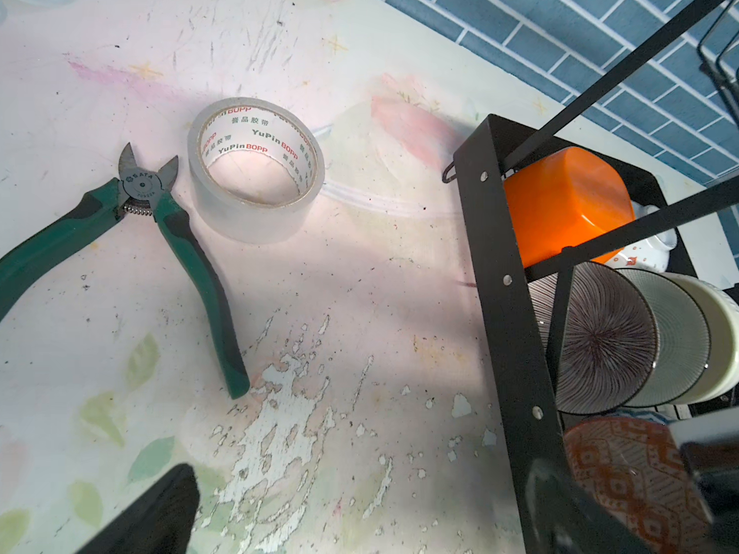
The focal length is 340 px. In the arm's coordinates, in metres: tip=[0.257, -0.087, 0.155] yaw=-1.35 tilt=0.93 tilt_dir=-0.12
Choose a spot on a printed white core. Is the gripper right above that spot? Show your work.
Printed white core: at (304, 161)
Going straight down, the gripper lands at: (261, 452)
Error right in the image ≈ 0.010 m
Error up in the image ≈ 0.198 m
Image right, in the arm's axes = (cos(yaw), sin(yaw)) = (cos(-1.35), sin(-1.35)) = (0.219, -0.976)
Image up, in the arm's axes = (-sin(yaw), cos(yaw)) = (0.976, 0.219)
Move = error right × image right + error up × image up = 0.010 × (0.219, -0.976) + 0.198 × (0.976, 0.219) = (0.195, 0.034) m
New position = tip + move = (0.257, -0.087) + (0.195, 0.034) = (0.452, -0.053) m
Length of the move = √(0.195² + 0.034²) = 0.198 m
Lined up (within 0.02 m)? 0.198 ≥ 0.02, so no
